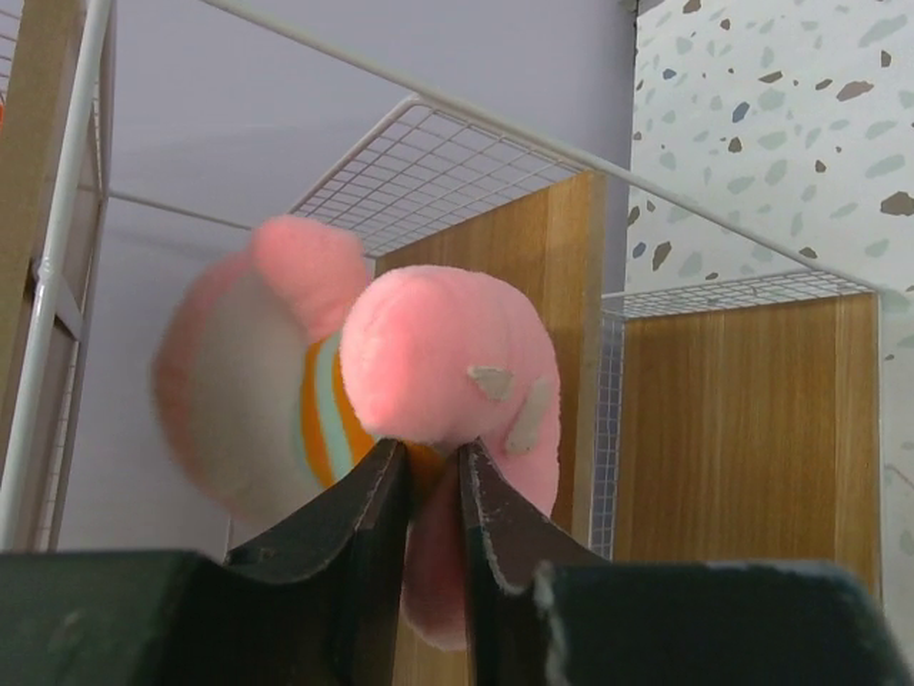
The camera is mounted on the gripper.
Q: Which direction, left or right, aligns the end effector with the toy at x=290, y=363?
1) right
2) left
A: 2) left
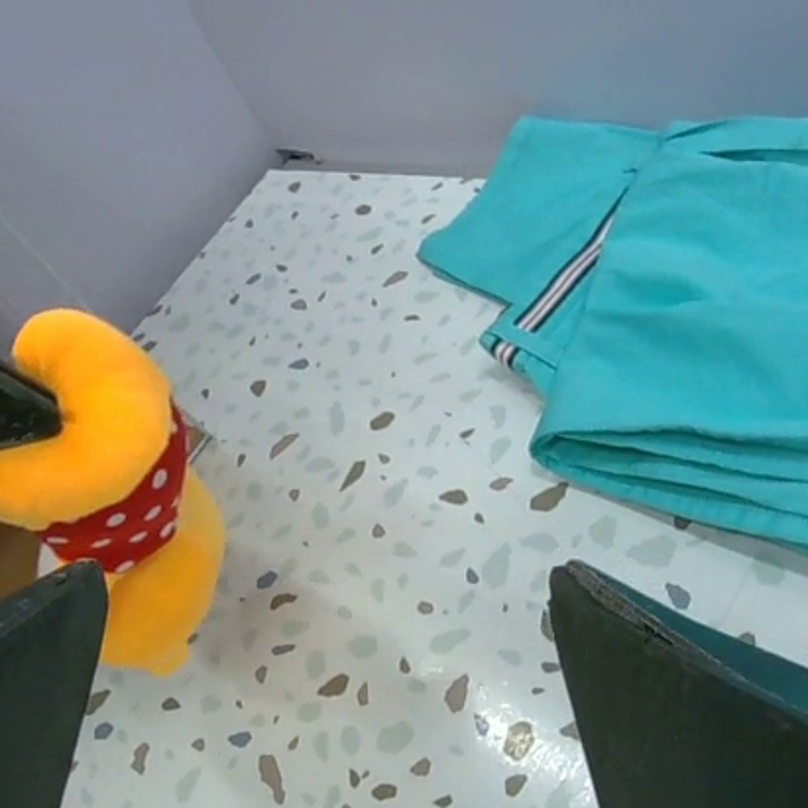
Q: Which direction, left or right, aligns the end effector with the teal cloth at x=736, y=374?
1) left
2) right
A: 2) right
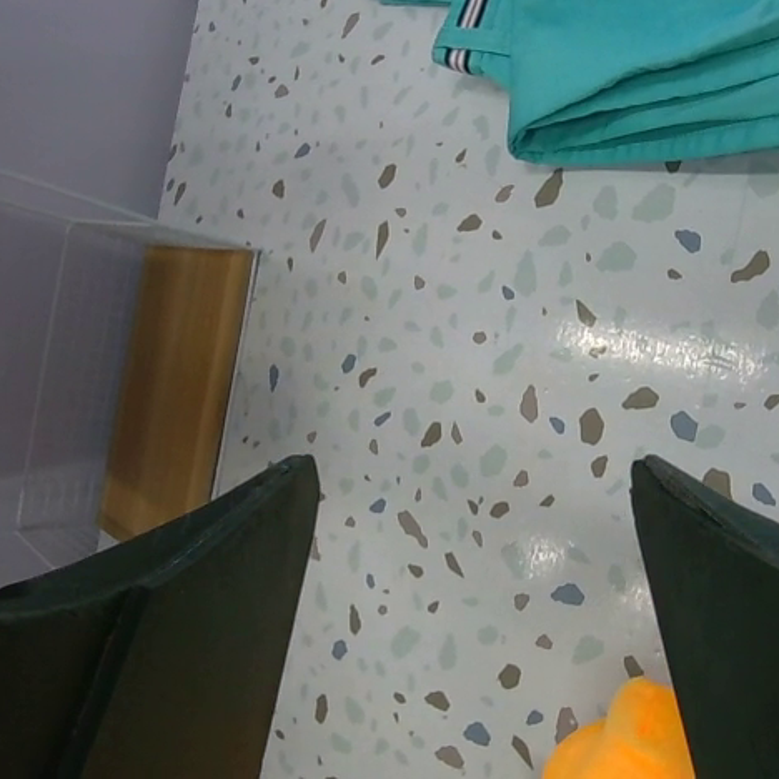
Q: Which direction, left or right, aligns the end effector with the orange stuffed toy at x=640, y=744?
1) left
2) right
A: 2) right
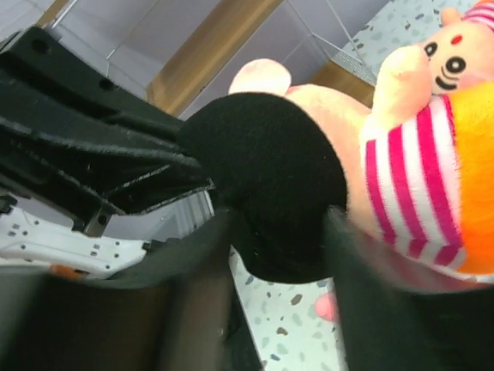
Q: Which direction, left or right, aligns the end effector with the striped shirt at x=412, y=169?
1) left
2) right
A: 2) right
